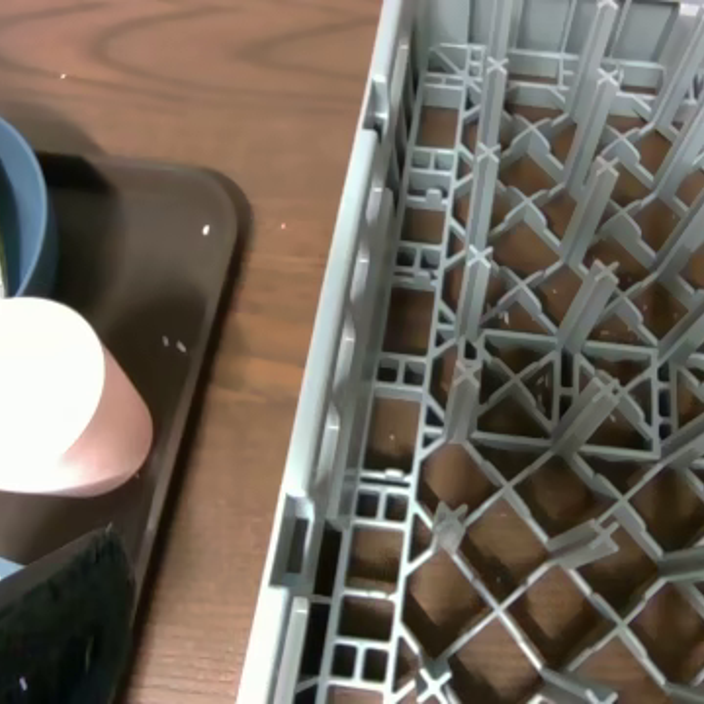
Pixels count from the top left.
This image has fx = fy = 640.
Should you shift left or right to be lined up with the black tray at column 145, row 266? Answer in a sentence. The lateral correction needed for the black tray at column 145, row 266 is to the left.
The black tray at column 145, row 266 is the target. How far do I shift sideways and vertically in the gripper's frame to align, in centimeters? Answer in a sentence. The alignment correction needed for the black tray at column 145, row 266 in the gripper frame is 16.4 centimeters left and 3.5 centimeters down.
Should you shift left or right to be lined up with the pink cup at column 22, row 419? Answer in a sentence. The lateral correction needed for the pink cup at column 22, row 419 is to the left.
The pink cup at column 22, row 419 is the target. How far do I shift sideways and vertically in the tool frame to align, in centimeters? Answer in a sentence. The in-plane displacement from the gripper axis to the pink cup at column 22, row 419 amounts to 15.4 centimeters left and 5.0 centimeters down.
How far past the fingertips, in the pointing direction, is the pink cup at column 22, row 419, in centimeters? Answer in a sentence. The along-axis distance from the fingertips to the pink cup at column 22, row 419 works out to 13.0 centimeters.
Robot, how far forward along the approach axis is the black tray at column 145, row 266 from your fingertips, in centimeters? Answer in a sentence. The axial distance from the jaws to the black tray at column 145, row 266 is 27.2 centimeters.
